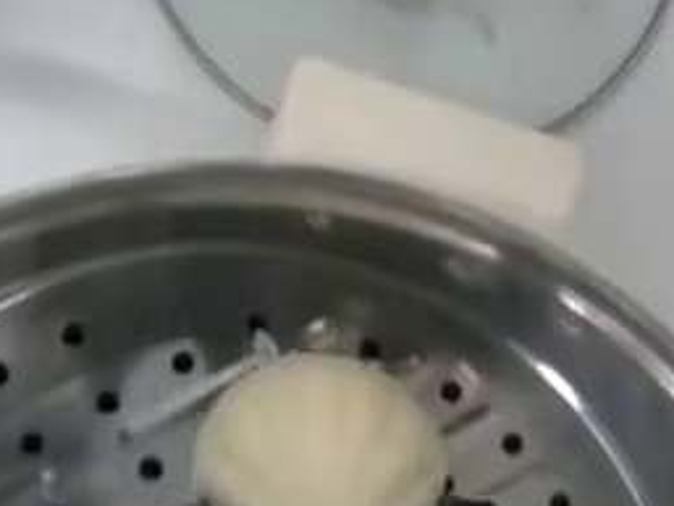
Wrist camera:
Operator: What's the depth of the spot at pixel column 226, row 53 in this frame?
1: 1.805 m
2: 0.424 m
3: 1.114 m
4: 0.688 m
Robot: 2: 0.424 m
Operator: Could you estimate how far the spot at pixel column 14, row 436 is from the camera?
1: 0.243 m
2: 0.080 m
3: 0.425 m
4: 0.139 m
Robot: 1: 0.243 m
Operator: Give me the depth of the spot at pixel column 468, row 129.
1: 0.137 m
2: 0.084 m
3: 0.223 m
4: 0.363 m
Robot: 3: 0.223 m
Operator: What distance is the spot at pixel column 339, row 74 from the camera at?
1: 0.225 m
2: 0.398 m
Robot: 1: 0.225 m
